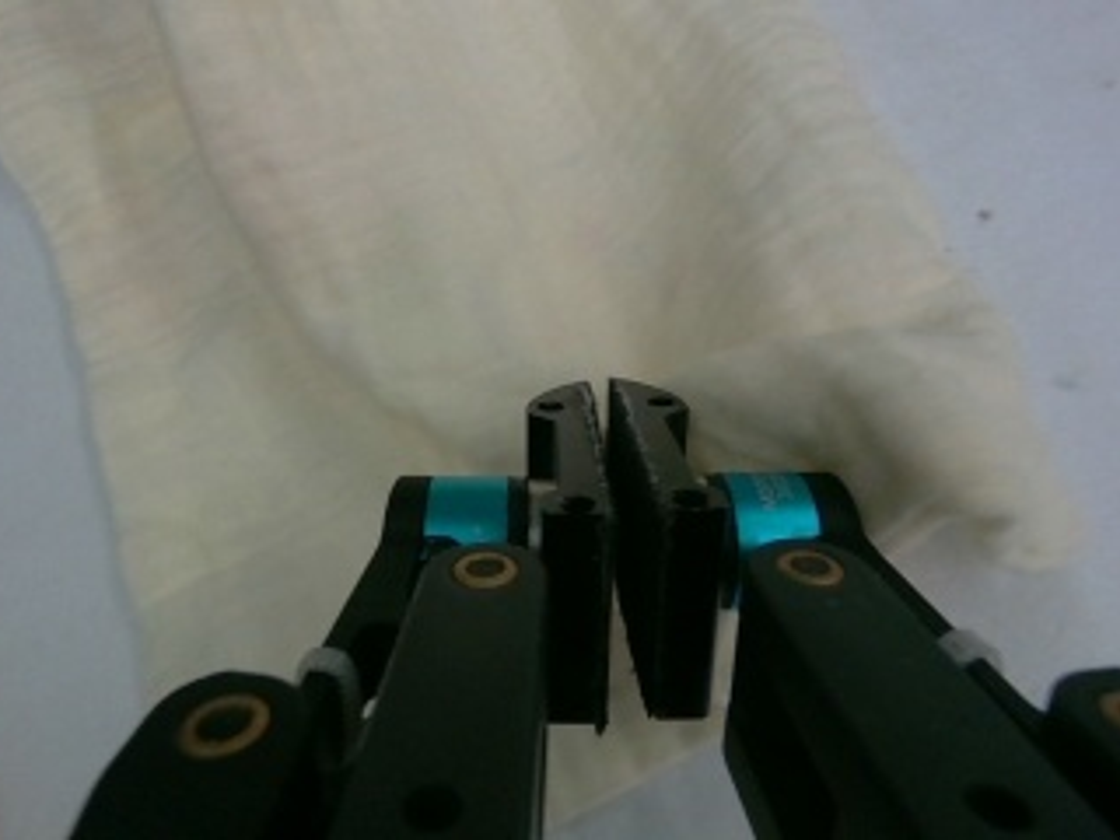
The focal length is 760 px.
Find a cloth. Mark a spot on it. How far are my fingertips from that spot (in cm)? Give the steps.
Where the fingertips would meet: pixel (580, 463), depth ≈ 11.2 cm
Cloth: pixel (404, 211), depth ≈ 14.8 cm
Forward = object depth − fingertip depth = 14.8 − 11.2 = 3.6 cm
Right of the fingertips ≈ -3.1 cm
Down from the fingertips ≈ -4.7 cm
Straight-line distance = √(forward² + right² + down²) = √(3.6² + (-3.1)² + (-4.7)²) = 6.7 cm
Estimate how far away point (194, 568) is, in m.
0.133
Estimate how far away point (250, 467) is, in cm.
13.7
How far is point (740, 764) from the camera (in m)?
0.074
